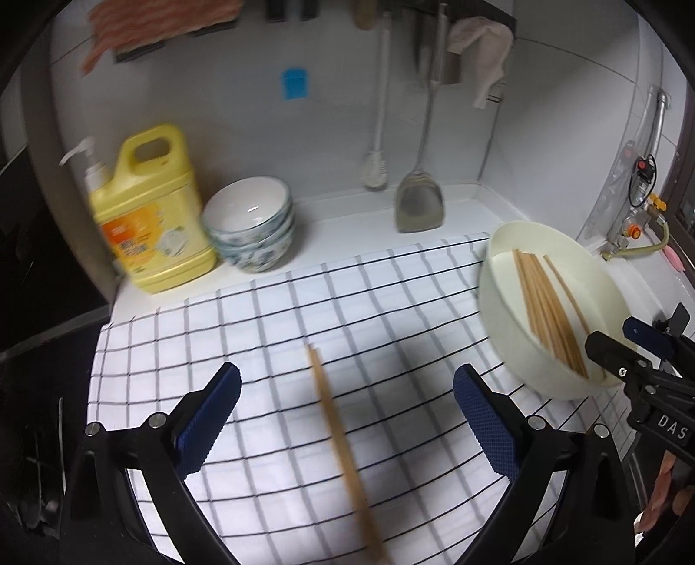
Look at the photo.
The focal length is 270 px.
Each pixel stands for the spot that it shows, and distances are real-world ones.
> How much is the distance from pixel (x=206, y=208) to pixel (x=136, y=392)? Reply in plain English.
The distance from pixel (x=206, y=208) to pixel (x=136, y=392) is 24.6 cm.
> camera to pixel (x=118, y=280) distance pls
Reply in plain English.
The camera is separated from pixel (x=118, y=280) by 33.2 cm.
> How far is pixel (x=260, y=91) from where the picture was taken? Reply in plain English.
From the viewpoint of this photo, pixel (x=260, y=91) is 25.9 cm away.
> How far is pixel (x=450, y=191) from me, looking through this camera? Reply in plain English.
The range from the camera to pixel (x=450, y=191) is 49.9 cm.
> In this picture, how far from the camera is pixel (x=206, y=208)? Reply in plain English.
Pixel (x=206, y=208) is at a depth of 29.9 cm.
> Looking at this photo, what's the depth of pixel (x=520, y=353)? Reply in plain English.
Pixel (x=520, y=353) has a depth from the camera of 23.3 cm.
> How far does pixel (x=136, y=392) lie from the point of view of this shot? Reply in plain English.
The camera's distance to pixel (x=136, y=392) comes out to 22.1 cm.
